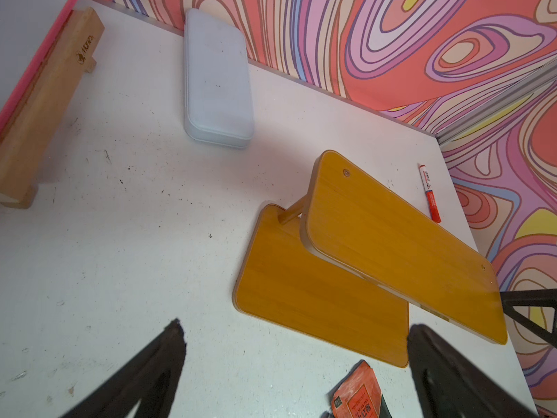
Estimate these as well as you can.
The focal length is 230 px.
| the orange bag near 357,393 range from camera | 11.7 in |
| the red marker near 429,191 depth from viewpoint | 21.5 in |
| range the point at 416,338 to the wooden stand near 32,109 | 11.5 in |
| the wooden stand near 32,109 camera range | 7.7 in |
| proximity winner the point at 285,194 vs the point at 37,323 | the point at 37,323 |
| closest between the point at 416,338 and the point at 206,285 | the point at 416,338 |
